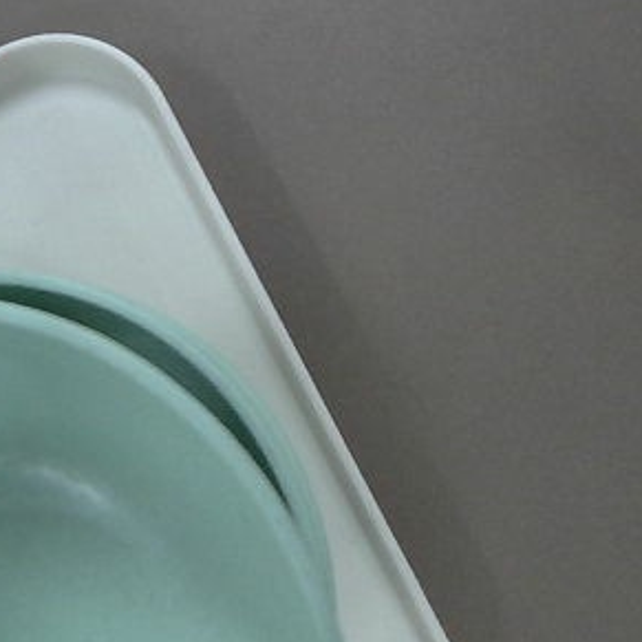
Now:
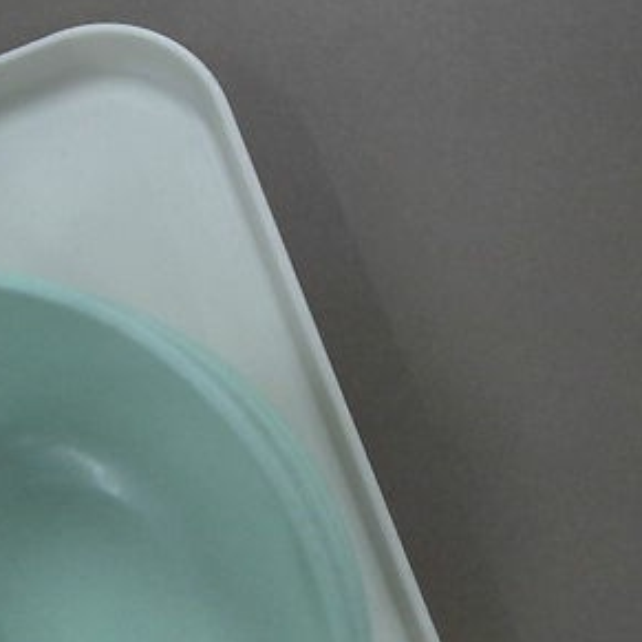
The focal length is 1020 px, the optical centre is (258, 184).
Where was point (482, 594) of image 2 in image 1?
[445, 517]
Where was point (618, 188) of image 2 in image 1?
[532, 133]
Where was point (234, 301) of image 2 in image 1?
[191, 277]
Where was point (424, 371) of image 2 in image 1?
[372, 321]
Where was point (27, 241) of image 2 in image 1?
out of view
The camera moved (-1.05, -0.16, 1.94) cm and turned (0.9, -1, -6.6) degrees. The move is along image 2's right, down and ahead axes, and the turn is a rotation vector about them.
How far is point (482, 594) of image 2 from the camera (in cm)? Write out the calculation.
Same point in image 1: (445, 517)
Lens distortion: small
Corrected for the turn = (445, 517) rotated by (-0.9, 1, 6.6) degrees = (424, 556)
Parallax in x = 424 − 482 = -58 px
Pixels from centre = 424 − 258 = 166 px
Depth = (focal length × move right − pixels from centre × move ahead) / parallax = (1020 × (-1.05) − 166 × 1.94) / (-58) = (-1071 − 322.04) / (-58) = -1393.04 / (-58) = 24.0 cm
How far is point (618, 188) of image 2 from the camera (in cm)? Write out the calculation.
Same point in image 1: (532, 133)
Lens distortion: small
Corrected for the turn = (532, 133) rotated by (-0.9, 1, 6.6) degrees = (554, 182)
Parallax in x = 554 − 618 = -64 px
Pixels from centre = 554 − 258 = 296 px
Depth = (focal length × move right − pixels from centre × move ahead) / parallax = (1020 × (-1.05) − 296 × 1.94) / (-64) = (-1071 − 574.24) / (-64) = -1645.24 / (-64) = 25.7 cm
